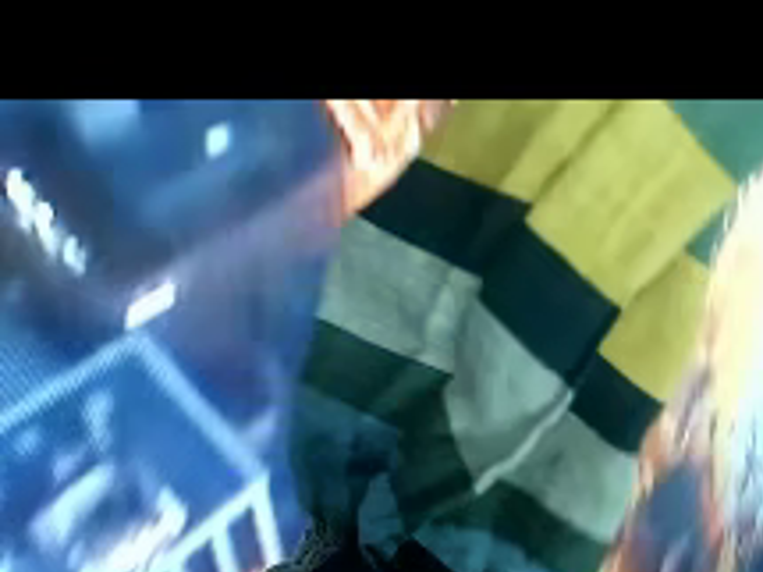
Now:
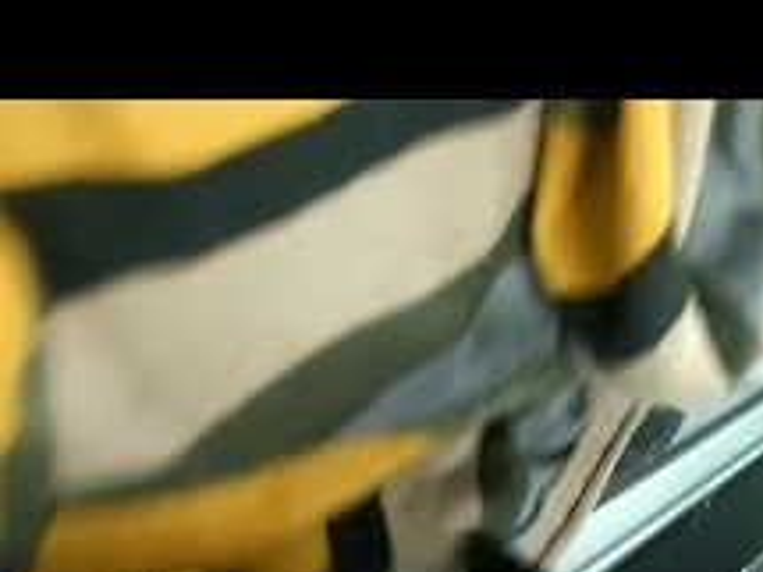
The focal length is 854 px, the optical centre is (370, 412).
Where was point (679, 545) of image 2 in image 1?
out of view
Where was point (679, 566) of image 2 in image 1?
out of view
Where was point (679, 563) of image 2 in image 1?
out of view
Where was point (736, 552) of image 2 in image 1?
out of view
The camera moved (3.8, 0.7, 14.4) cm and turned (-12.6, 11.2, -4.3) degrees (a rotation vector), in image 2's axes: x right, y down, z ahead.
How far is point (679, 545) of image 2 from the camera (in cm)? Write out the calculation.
In image 1: out of view, so can't triangulate
Depth by eye ≈ 33.0 cm
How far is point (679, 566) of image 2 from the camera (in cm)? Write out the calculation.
In image 1: out of view, so can't triangulate
Depth by eye ≈ 32.3 cm
